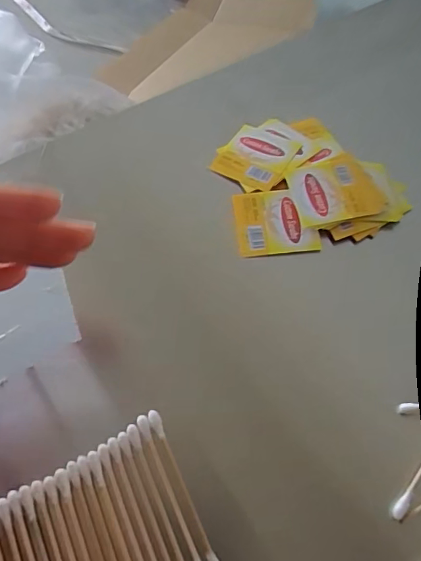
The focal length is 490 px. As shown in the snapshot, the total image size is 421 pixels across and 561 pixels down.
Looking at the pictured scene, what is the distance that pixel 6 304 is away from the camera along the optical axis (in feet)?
0.78

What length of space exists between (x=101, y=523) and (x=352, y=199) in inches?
7.94

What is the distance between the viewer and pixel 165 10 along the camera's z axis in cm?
108.9

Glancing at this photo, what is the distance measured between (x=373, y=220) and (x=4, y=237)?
18.6 cm

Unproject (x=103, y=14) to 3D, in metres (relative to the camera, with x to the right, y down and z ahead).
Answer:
(-0.237, -0.590, 1.088)

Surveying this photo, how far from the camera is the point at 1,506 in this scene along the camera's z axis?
0.19 metres

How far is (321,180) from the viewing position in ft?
0.90

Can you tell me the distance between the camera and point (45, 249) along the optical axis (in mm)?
194

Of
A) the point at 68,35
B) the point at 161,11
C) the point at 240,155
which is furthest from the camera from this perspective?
the point at 161,11

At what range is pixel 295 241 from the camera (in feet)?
0.85

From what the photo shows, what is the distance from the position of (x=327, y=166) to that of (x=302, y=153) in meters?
0.02

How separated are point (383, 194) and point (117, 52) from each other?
88.5cm

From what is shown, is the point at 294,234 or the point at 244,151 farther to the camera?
the point at 244,151

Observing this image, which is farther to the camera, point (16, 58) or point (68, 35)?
point (68, 35)

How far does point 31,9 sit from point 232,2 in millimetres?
424

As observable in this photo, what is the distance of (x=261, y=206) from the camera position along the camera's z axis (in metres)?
0.27

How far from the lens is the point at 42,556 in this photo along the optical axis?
18.7cm

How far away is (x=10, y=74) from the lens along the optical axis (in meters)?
0.65

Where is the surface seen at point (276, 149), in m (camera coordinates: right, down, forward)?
(0.039, -0.078, 0.289)

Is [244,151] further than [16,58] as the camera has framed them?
No

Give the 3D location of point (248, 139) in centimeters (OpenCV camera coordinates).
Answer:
(2.3, -8.4, 29.1)

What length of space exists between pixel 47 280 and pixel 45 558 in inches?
4.88

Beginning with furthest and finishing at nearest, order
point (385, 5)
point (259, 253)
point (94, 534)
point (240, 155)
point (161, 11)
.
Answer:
1. point (161, 11)
2. point (385, 5)
3. point (240, 155)
4. point (259, 253)
5. point (94, 534)
